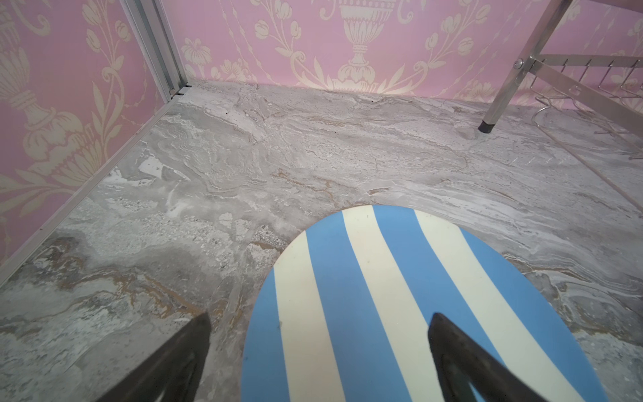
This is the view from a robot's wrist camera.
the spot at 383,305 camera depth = 156 millimetres.
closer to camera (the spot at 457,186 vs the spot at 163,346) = The spot at 163,346.
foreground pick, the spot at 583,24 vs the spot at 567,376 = The spot at 567,376.
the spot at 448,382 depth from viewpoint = 83 millimetres.
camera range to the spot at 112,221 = 192 millimetres.
